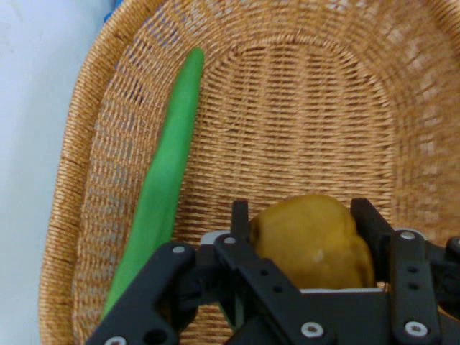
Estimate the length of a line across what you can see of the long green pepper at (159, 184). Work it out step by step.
Actual size ~ 2.5 cm
Opposite edges: (145, 180), (179, 191)
Apparent size = sqrt((179 - 145)**2 + (191 - 180)**2) = 36 px
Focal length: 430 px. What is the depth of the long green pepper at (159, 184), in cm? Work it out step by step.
Distance = focal length * actual size / apparent size = 430 * 2.5 / 36 = 29.9 cm
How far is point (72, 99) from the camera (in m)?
0.298
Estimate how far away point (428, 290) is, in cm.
10.9
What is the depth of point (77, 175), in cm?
29.6
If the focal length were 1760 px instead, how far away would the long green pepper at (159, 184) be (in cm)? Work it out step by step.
Distance = focal length * actual size / apparent size = 1760 * 2.5 / 36 = 122.2 cm
